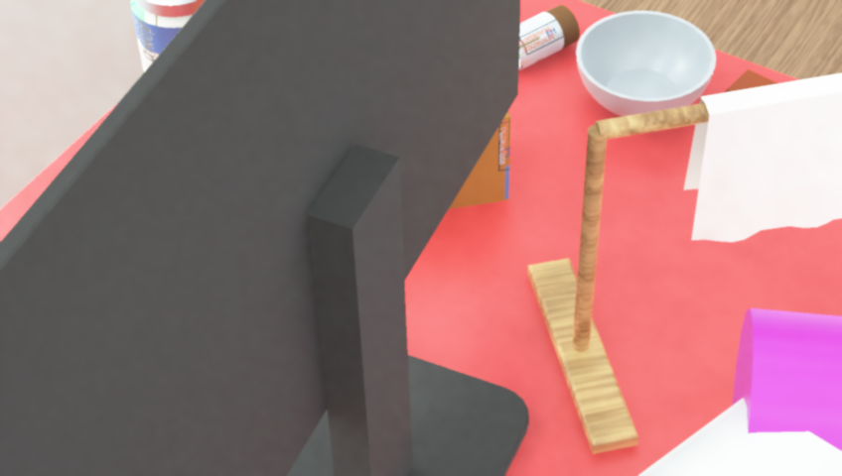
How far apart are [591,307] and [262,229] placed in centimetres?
35.0

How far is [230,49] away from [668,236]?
1.853 feet

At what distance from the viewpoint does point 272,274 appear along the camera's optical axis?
791 millimetres

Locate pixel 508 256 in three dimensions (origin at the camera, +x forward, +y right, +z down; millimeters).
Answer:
(1164, 63, 13)

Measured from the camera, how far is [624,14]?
1279mm

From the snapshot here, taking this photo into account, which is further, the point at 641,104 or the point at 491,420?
the point at 641,104

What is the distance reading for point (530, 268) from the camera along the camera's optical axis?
1141 mm

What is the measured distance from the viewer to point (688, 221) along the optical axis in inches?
46.60

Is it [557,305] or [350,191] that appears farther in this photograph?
[557,305]

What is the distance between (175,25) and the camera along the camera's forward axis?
1171mm

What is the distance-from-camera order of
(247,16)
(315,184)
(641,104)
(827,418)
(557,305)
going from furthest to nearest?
(641,104) > (557,305) > (315,184) > (247,16) > (827,418)

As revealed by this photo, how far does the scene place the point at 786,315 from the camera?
66.6 centimetres

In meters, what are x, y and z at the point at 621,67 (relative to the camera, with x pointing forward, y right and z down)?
(1.291, 0.158, -0.135)

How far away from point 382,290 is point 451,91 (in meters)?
0.155

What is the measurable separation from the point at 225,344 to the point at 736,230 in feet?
1.271

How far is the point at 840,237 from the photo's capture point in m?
1.170

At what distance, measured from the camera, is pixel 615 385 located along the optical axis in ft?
3.502
